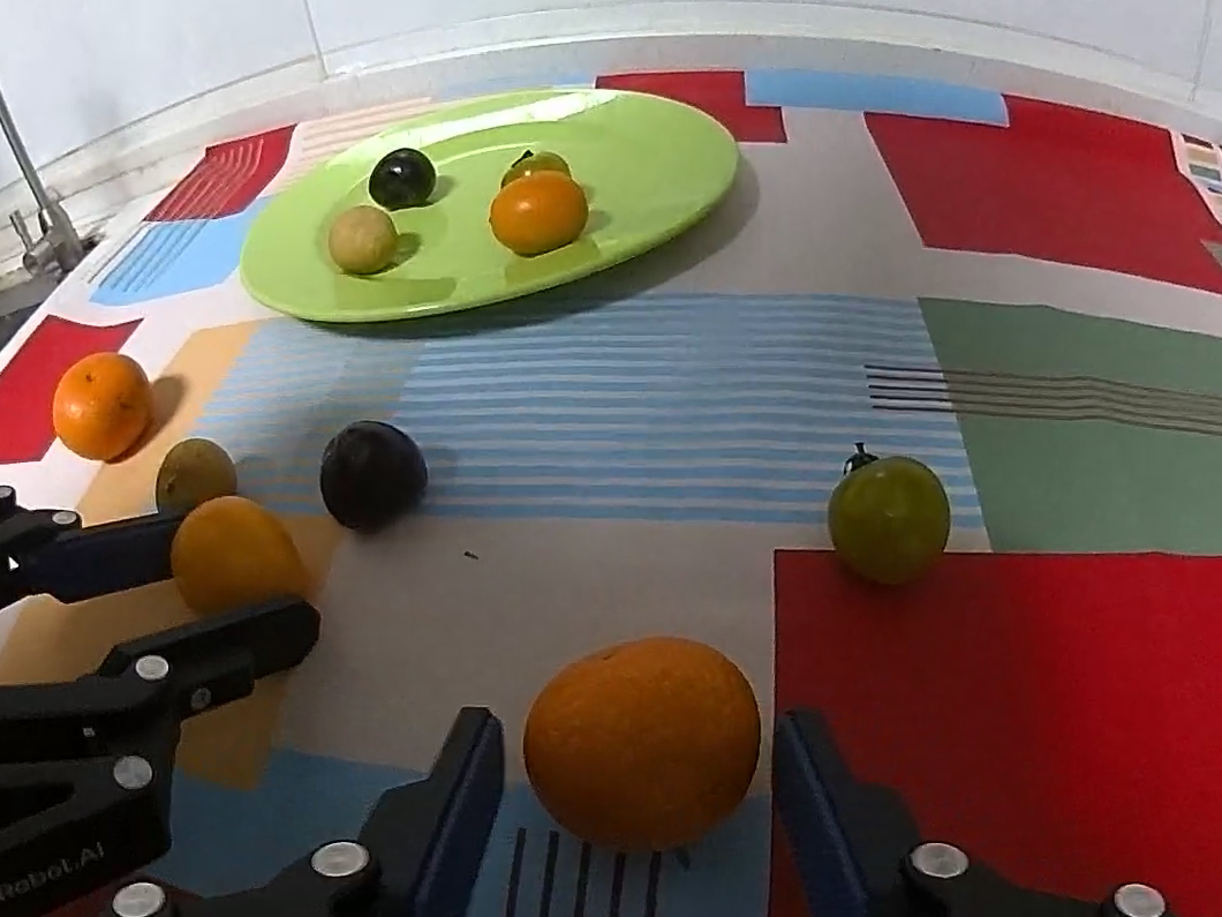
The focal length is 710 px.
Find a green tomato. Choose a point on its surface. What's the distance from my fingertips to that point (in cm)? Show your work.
Where the fingertips would meet: at (644, 728), depth ≈ 12.9 cm
Green tomato: at (890, 516), depth ≈ 14.2 cm
Ahead = object depth - fingertip depth = 14.2 - 12.9 = 1.3 cm
Right of the fingertips ≈ 5.2 cm
Down from the fingertips ≈ -4.0 cm
Distance = √(ahead² + right² + down²) = √(1.3² + 5.2² + (-4.0)²) = 6.7 cm
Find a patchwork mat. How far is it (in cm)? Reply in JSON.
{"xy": [1066, 688], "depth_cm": 13.5}
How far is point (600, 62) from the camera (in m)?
0.350
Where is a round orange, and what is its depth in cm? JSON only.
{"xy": [642, 738], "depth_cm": 10.2}
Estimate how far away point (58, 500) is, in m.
0.202
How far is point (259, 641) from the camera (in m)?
0.140
